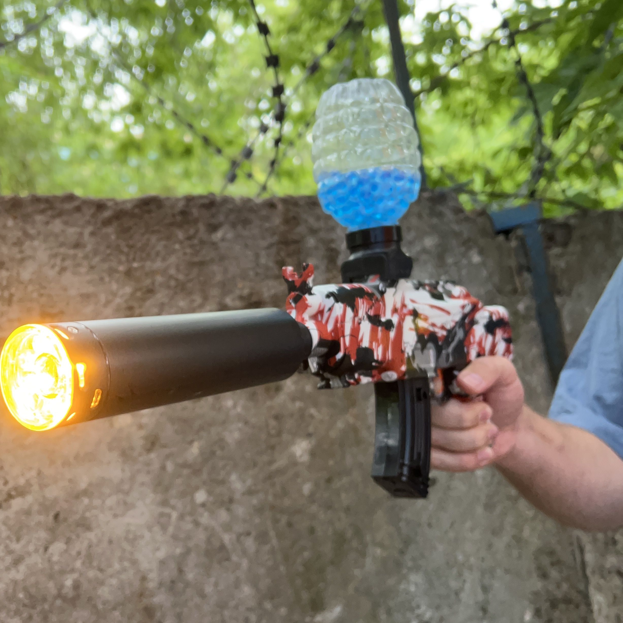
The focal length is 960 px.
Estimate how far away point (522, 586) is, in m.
1.163
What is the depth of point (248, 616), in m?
0.986
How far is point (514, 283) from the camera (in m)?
1.245
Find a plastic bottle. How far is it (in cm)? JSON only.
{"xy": [365, 154], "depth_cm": 84.0}
